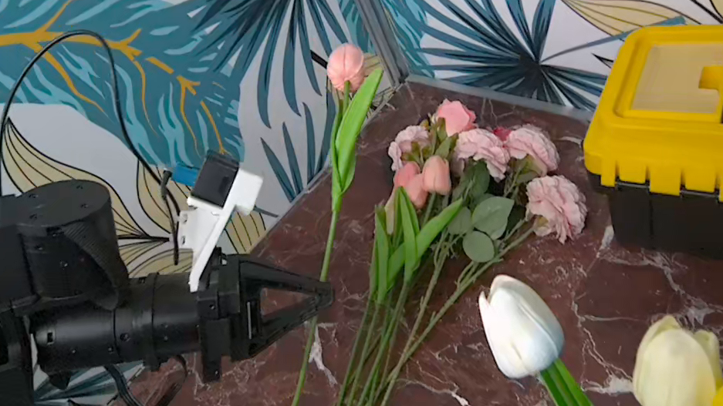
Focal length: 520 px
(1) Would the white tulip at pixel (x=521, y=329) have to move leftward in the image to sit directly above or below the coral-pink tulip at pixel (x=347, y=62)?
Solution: yes
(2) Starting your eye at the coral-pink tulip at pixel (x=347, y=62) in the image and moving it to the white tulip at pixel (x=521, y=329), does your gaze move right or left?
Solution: right
